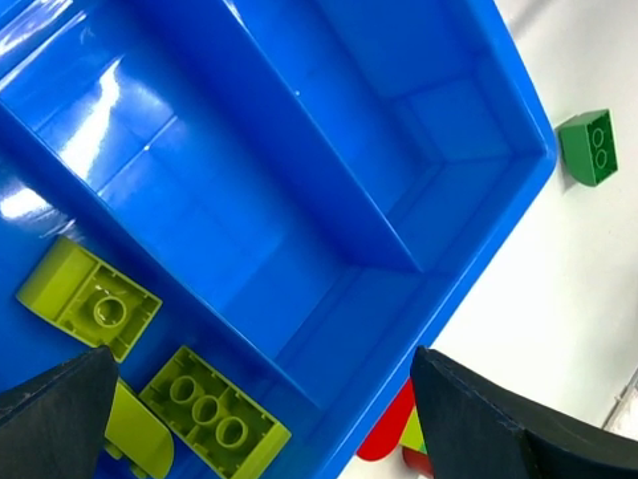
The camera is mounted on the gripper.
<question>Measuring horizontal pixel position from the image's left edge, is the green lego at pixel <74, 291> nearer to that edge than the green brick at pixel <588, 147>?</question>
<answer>Yes.</answer>
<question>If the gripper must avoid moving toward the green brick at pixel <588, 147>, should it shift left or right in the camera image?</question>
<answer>Left.</answer>
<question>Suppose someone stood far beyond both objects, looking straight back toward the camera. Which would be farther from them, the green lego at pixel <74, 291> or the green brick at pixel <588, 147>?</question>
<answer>The green lego.</answer>
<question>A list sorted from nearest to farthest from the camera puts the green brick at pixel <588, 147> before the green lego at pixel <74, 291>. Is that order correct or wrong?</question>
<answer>Wrong.</answer>
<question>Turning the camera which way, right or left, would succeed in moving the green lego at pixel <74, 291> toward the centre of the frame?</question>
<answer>Left.</answer>
